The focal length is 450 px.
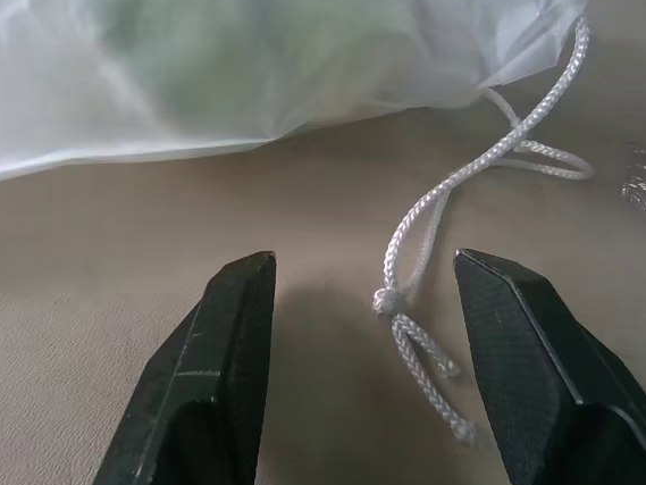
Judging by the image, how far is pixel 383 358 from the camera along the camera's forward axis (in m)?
0.10

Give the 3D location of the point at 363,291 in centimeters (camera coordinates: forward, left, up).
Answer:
(11.3, -1.0, -1.2)

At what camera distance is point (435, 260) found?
122mm

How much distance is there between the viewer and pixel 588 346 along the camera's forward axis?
0.06m

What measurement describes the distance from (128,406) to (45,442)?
0.04m

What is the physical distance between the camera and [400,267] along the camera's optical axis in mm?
119

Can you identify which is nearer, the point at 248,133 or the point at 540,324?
the point at 540,324

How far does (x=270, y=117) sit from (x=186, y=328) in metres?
0.06

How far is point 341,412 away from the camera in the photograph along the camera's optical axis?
9.3 centimetres

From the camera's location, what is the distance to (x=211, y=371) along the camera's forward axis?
61 mm

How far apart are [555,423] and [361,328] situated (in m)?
0.05

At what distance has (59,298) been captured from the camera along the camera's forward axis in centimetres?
10.3

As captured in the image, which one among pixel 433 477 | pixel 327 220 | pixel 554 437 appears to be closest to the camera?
pixel 554 437

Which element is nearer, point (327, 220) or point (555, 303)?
point (555, 303)

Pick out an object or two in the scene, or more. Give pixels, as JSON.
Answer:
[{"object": "cord", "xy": [399, 308]}]

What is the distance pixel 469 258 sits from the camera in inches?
3.64

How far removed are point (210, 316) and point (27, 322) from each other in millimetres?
57

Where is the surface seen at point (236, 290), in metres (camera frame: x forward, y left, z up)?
(0.075, 0.014, -0.008)
